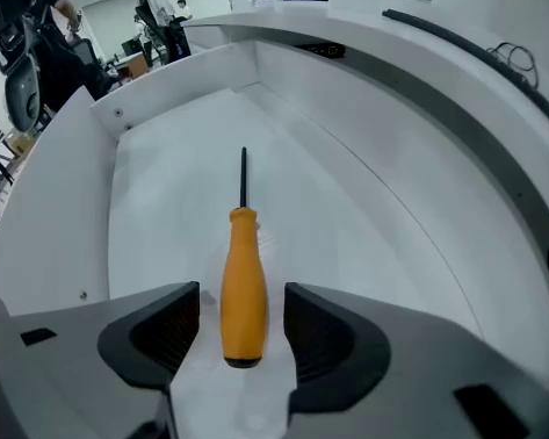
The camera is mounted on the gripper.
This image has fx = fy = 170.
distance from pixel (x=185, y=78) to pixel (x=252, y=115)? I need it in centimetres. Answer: 12.8 centimetres
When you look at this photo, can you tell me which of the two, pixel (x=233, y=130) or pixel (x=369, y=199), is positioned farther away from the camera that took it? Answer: Pixel (x=233, y=130)
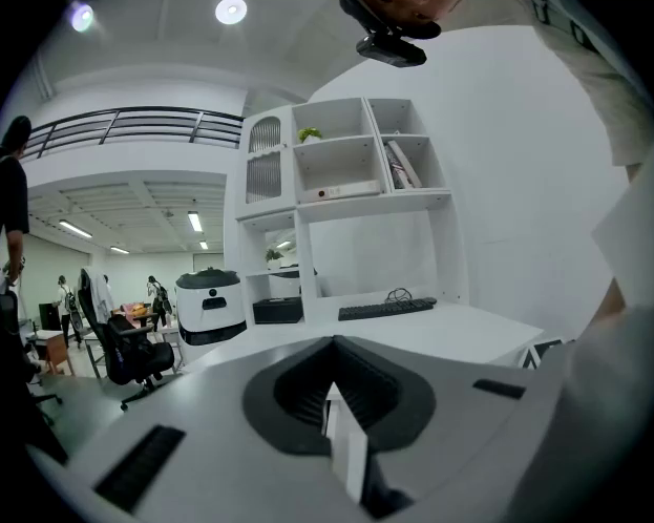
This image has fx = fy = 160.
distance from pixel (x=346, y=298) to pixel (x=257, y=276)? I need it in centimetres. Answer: 48.7 centimetres
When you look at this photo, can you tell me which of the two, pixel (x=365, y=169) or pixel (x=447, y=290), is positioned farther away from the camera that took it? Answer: Pixel (x=365, y=169)
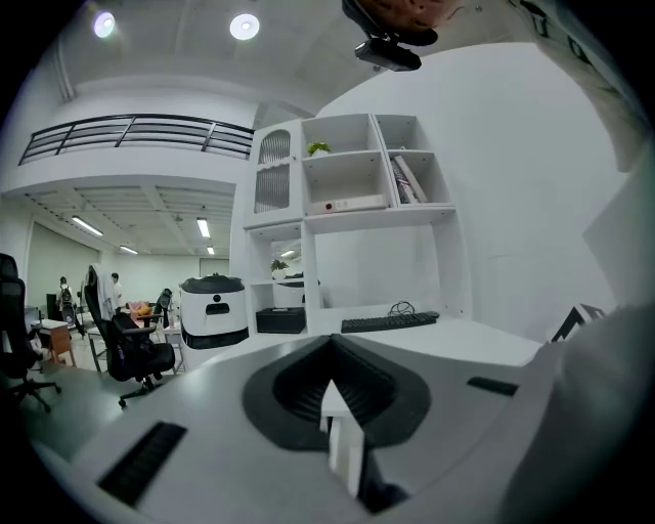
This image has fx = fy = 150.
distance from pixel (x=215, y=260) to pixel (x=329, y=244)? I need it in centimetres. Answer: 418.3 centimetres
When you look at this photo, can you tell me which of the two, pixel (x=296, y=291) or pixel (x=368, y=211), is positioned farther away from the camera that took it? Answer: Pixel (x=296, y=291)
